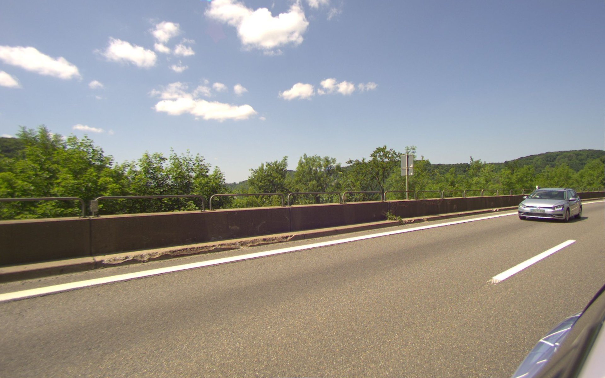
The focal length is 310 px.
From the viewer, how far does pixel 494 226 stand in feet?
38.2

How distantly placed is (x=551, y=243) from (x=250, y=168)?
1932 cm

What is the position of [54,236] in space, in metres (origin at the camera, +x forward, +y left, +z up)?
(5.76, 4.48, -0.90)

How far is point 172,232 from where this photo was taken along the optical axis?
711 cm

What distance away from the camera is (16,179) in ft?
32.6

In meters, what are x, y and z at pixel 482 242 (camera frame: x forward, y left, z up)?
(8.35, -4.92, -1.46)

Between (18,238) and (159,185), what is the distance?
823cm

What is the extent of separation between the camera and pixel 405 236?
30.6 feet

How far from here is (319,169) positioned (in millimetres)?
29827

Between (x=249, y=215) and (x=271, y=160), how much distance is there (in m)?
15.9

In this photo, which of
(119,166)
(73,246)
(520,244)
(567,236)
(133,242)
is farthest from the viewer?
(119,166)

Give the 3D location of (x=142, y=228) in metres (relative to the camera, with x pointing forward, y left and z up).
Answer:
(6.71, 3.35, -0.89)

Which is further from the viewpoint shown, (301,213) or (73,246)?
(301,213)

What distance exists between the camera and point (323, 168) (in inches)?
1179

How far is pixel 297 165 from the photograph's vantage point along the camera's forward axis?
29433 mm

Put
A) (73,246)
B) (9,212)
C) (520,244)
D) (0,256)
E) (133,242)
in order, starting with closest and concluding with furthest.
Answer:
(0,256), (73,246), (133,242), (520,244), (9,212)

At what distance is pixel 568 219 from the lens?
528 inches

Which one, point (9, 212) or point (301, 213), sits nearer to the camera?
point (301, 213)

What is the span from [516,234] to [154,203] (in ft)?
42.8

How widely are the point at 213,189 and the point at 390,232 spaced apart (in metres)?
7.95

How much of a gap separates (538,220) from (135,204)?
1687cm

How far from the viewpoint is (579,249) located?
7.41 m

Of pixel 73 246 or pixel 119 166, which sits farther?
pixel 119 166
